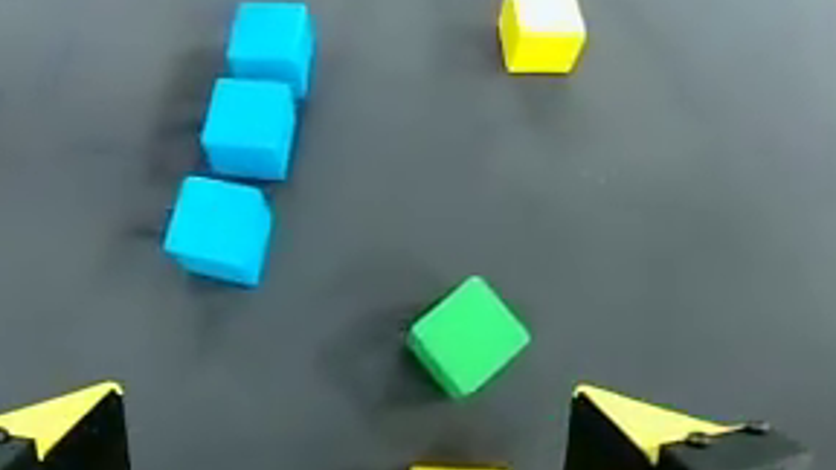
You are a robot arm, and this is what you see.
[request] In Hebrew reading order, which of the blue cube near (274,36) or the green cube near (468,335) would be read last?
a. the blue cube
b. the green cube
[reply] a
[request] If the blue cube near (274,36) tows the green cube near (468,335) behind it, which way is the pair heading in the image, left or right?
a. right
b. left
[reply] b
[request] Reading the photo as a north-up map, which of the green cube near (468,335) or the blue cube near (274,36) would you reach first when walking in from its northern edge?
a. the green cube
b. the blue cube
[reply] b
